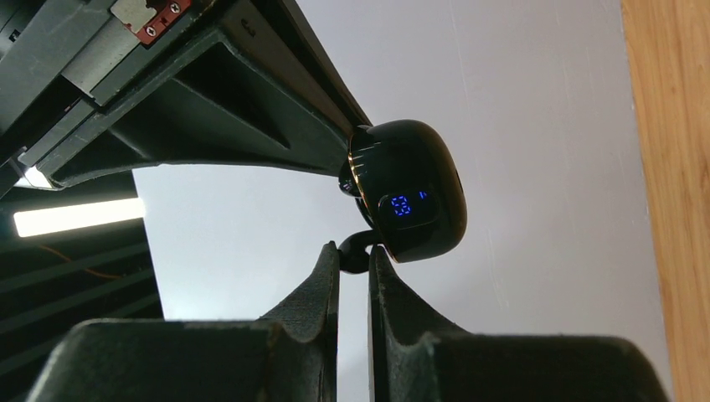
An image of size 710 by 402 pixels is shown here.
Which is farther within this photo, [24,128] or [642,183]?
[642,183]

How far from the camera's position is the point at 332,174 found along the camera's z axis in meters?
0.148

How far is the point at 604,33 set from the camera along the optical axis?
1.763 feet

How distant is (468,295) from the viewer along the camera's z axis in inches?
24.86

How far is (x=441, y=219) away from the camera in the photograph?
12.4cm

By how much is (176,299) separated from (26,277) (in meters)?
1.349

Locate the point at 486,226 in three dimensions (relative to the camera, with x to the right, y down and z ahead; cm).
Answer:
(21.1, 3.7, 61.2)

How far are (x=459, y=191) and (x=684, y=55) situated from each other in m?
0.474

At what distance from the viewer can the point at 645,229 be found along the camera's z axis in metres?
0.554

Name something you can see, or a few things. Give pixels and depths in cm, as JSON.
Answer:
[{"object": "black charging case", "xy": [410, 196], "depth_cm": 12.3}]

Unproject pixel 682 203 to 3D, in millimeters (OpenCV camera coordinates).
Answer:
(415, -2, 461)

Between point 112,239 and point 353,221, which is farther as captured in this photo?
point 112,239

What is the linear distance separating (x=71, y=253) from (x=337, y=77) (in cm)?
210.6

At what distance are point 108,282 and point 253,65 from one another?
2171 millimetres

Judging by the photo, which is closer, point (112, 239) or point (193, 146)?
point (193, 146)

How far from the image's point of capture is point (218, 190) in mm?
710

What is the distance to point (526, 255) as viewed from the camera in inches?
23.71

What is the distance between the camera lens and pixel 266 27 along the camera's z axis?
110 millimetres
